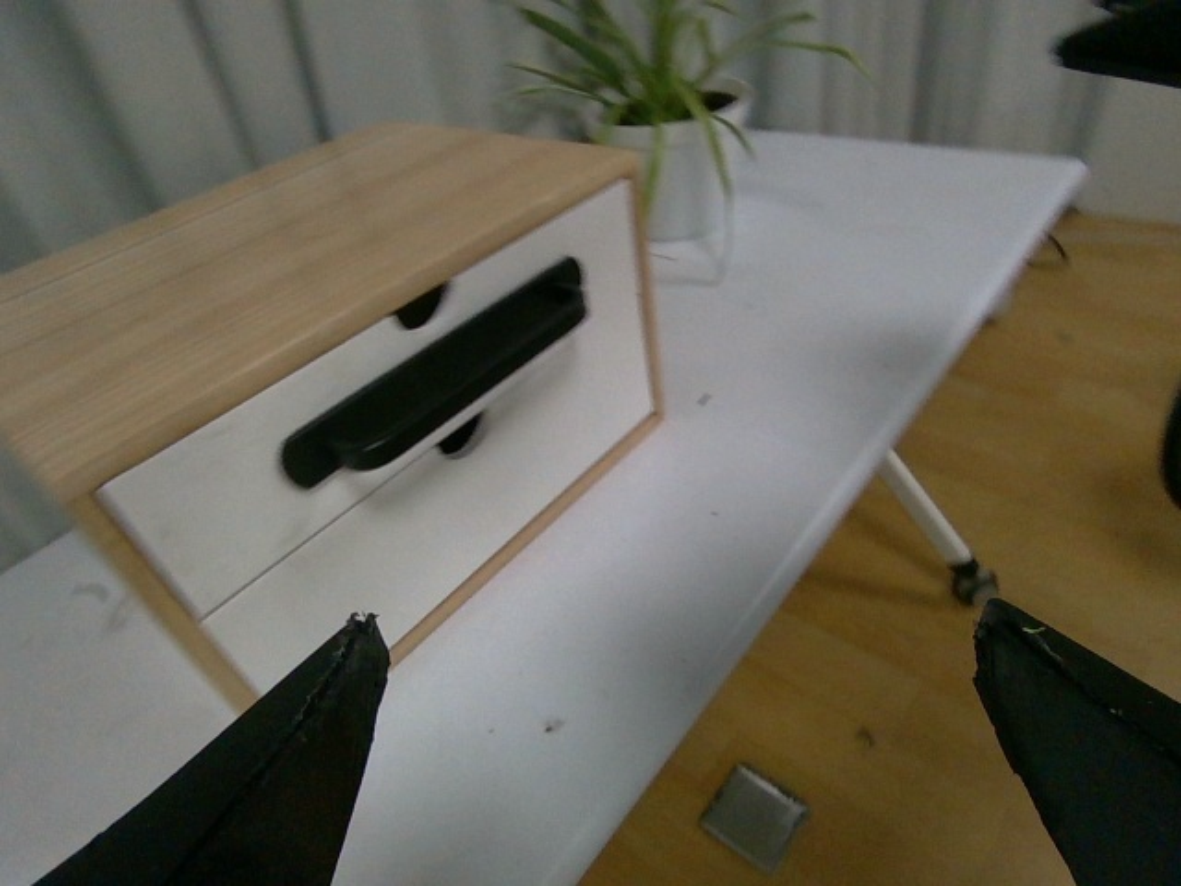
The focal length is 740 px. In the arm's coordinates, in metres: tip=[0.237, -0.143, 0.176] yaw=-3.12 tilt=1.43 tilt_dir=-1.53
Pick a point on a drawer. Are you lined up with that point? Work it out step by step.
Drawer: pixel (222, 497)
Where the gripper would land if it went straight down: below the image
Gap right in the image ≈ -0.179 m
Gap up in the image ≈ 0.165 m
Image right, in the arm's axes = (cos(yaw), sin(yaw)) = (cos(-3.12), sin(-3.12)) = (-1.000, -0.022)
Image up, in the arm's axes = (-sin(yaw), cos(yaw)) = (0.022, -1.000)
Move = gap right × image right + gap up × image up = -0.179 × (-1.000, -0.022) + 0.165 × (0.022, -1.000) = (0.183, -0.161) m
Goal = tip + move = (0.237, -0.143) + (0.183, -0.161) = (0.420, -0.304) m
Length of the move = √(0.183² + (-0.161)²) = 0.244 m
Lined up (within 0.02 m)? 0.244 ≥ 0.02, so no
